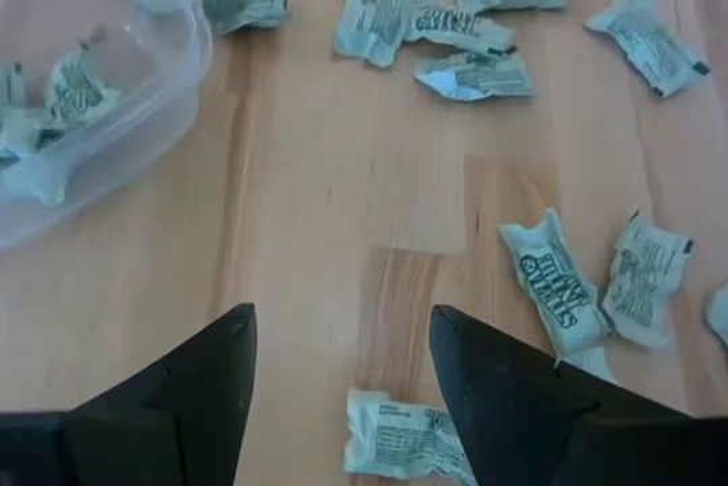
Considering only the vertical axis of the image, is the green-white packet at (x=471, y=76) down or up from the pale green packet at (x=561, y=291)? Up.
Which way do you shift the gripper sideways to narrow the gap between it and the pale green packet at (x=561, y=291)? Right.
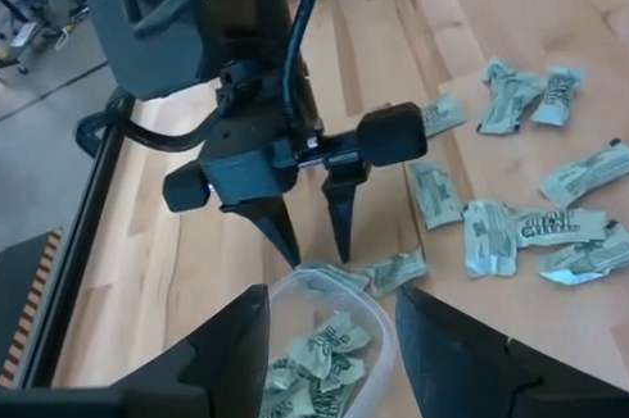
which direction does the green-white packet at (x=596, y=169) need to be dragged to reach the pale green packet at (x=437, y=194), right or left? Left.
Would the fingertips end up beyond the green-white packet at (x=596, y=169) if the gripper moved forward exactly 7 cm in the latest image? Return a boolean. False
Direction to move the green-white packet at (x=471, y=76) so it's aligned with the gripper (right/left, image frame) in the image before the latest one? Left.
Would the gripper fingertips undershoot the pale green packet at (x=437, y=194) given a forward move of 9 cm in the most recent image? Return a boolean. True
